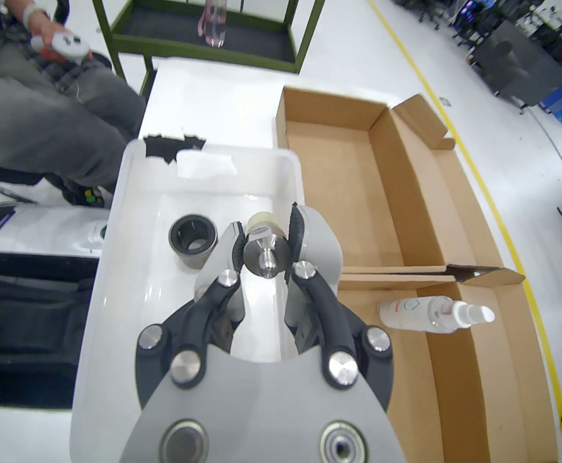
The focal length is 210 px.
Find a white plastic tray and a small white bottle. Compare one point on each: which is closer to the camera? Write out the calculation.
White plastic tray: at (143, 282), depth ≈ 26.5 cm
Small white bottle: at (432, 314), depth ≈ 21.9 cm
Depths: 21.9 < 26.5
Answer: small white bottle
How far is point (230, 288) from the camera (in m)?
0.084
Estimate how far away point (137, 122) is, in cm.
54.3
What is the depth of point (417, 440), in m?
0.247
